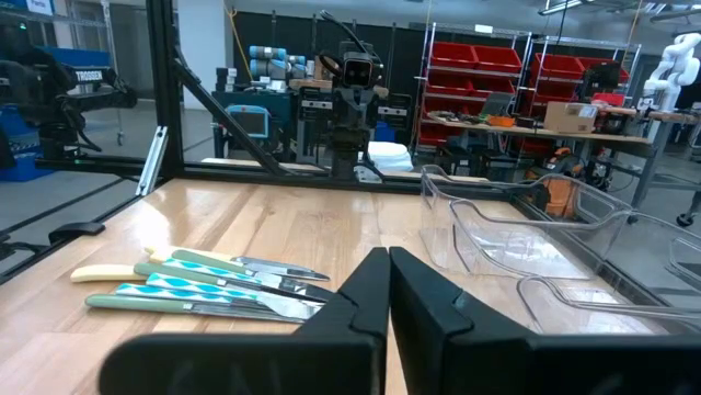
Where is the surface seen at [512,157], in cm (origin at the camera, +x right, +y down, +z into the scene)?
(135.5, -35.3, 305.9)

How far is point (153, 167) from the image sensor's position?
0.66m

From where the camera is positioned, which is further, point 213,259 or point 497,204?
point 497,204

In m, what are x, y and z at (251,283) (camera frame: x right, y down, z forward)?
(-0.118, 0.096, 0.402)

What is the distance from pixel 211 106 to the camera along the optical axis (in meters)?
0.70

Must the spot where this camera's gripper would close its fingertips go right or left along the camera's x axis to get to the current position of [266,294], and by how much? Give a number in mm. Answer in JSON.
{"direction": "left", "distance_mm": 107}

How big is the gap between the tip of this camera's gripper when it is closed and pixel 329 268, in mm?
358

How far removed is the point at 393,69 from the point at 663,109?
2483 millimetres

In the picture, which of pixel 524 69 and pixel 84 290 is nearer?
pixel 84 290

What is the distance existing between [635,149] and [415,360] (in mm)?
3785

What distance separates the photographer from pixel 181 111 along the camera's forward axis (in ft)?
2.33

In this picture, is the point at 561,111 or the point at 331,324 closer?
the point at 331,324

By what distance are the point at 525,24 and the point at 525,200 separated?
4152mm

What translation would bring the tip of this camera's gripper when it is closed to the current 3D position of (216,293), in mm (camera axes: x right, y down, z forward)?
(-158, 82, 267)

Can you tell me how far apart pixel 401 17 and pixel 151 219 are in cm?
393.5

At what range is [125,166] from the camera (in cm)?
74.1

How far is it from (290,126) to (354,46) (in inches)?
86.53

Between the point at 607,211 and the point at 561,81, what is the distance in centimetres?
414.8

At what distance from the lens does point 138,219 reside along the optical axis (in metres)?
0.54

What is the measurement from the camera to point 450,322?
2.44 inches

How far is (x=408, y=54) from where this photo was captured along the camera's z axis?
3924mm

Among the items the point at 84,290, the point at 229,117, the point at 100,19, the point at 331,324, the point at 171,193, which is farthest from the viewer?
the point at 100,19

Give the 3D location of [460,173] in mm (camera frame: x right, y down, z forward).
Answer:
(871, -202, 2935)

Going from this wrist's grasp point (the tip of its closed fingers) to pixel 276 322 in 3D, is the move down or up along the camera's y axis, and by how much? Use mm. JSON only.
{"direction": "down", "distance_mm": 105}

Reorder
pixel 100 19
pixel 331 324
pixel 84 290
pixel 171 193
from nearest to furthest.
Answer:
pixel 331 324, pixel 84 290, pixel 171 193, pixel 100 19

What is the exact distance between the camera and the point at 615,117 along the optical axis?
3074 millimetres

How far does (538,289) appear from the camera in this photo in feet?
1.48
